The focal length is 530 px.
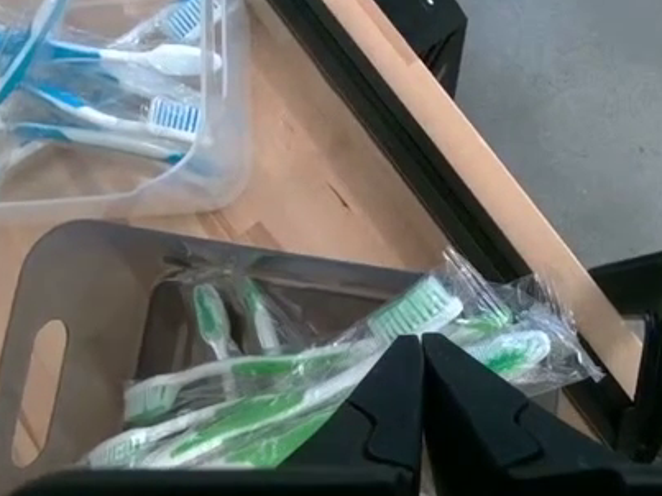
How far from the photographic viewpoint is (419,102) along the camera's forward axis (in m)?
0.27

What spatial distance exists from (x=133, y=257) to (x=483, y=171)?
6.57 inches

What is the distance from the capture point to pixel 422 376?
83 millimetres

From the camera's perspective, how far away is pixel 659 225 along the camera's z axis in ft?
3.37

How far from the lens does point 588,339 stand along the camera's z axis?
0.23 metres

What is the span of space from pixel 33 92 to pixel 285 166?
120 millimetres

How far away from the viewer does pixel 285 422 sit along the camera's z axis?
0.616 ft

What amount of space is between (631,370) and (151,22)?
0.939ft

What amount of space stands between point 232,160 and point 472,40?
1039 millimetres

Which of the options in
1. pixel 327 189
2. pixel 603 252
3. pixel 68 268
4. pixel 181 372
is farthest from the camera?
pixel 603 252

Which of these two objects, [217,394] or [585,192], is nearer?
[217,394]

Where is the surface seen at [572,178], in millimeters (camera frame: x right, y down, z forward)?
(500, -145, 1066)

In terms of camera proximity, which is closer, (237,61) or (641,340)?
(641,340)

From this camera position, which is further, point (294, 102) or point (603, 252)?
point (603, 252)

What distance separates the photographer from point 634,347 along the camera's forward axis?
0.749ft

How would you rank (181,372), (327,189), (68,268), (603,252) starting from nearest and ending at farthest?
1. (68,268)
2. (181,372)
3. (327,189)
4. (603,252)

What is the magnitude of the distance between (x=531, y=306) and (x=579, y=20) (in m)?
1.17

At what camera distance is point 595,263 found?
40.80 inches

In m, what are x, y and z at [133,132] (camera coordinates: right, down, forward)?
(-0.086, -0.051, 0.245)

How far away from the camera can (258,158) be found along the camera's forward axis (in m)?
0.28

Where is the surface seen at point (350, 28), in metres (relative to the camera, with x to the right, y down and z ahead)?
(0.011, -0.114, 0.280)

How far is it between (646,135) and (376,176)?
1024 mm

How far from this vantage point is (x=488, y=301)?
0.544 ft
